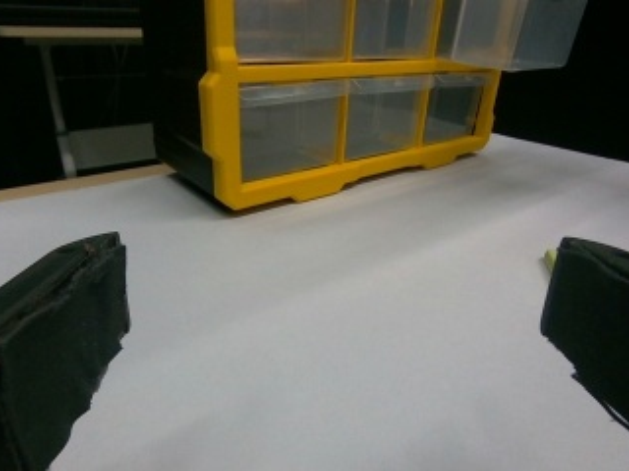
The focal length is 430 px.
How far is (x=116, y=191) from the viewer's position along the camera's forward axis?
39.9cm

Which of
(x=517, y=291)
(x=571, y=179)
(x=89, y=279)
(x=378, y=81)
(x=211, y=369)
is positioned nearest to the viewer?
(x=89, y=279)

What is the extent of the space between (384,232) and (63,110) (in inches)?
59.48

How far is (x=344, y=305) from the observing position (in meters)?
0.26

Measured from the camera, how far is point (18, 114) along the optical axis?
4.457 feet

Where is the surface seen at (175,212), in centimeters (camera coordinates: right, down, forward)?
(-12.0, -1.9, 36.4)

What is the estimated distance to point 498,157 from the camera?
0.57 meters

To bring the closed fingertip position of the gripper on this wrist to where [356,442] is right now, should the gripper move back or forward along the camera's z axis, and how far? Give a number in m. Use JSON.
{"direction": "forward", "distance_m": 0.058}

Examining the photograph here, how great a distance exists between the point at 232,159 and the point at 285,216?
6.7cm

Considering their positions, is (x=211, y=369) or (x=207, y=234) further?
(x=207, y=234)

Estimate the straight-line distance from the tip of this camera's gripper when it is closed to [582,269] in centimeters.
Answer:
5.6

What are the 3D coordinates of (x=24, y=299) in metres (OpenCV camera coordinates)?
(-0.046, 0.010, 0.065)

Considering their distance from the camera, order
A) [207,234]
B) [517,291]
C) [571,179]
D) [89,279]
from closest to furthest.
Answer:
[89,279], [517,291], [207,234], [571,179]

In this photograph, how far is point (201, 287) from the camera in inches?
10.41

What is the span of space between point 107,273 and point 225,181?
26.1 cm

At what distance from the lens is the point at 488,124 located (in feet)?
1.85

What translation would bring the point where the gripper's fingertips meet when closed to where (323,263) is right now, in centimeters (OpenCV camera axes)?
(0.2, 1.2, 18.5)

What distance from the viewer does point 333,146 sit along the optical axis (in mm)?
416

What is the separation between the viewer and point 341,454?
0.547ft

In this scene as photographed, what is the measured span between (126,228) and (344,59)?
238 millimetres

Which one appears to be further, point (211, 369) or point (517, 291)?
point (517, 291)

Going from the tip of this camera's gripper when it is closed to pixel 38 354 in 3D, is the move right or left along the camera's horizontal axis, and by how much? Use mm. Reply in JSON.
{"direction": "left", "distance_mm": 47}

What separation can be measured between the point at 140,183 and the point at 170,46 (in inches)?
5.56

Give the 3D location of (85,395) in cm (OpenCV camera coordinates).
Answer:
(-4.3, 3.0, 7.7)

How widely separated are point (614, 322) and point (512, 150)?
23.17 inches

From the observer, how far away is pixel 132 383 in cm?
19.1

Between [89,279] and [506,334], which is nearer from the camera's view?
[89,279]
